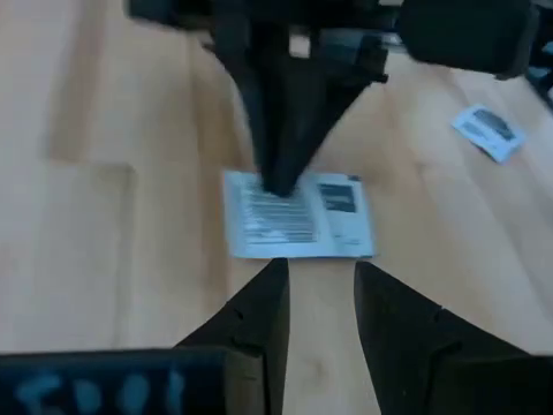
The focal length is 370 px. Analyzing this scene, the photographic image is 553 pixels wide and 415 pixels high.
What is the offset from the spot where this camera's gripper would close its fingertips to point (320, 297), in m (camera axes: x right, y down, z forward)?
(0.007, 0.024, 0.070)

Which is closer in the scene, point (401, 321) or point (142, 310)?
point (401, 321)

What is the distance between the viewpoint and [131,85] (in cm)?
23.2

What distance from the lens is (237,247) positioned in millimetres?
184

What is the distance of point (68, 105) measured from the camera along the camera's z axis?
212mm

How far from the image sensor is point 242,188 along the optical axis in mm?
206

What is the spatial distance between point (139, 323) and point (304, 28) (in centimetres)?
14.4

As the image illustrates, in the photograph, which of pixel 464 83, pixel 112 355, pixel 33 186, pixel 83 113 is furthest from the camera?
pixel 464 83

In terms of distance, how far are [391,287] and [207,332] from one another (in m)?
0.043

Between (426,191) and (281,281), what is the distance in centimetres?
18.0

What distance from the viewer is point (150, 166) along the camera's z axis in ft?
0.658

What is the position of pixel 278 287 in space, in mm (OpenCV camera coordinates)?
(0, 18, 85)

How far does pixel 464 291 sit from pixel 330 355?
0.294 feet

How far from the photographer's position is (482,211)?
0.239 m

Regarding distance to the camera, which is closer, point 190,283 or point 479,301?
point 190,283

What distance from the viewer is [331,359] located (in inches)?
6.40

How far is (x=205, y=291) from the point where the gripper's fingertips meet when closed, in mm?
77

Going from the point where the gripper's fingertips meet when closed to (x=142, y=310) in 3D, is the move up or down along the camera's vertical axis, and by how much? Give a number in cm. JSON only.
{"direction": "down", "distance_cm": 2.3}

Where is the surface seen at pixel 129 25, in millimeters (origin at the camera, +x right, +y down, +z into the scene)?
(-103, -127, 266)

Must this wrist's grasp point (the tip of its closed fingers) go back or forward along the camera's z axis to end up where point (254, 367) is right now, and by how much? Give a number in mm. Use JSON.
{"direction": "back", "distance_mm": 57}

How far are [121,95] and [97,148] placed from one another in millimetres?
44

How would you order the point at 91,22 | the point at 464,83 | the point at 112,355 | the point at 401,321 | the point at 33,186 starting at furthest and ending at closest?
the point at 464,83
the point at 91,22
the point at 33,186
the point at 401,321
the point at 112,355

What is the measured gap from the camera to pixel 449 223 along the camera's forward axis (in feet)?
0.742

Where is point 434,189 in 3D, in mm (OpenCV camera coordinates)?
(104, -12, 241)

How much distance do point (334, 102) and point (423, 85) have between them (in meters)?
0.177

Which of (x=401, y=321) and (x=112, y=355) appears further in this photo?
(x=401, y=321)

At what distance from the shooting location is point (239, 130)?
231 millimetres
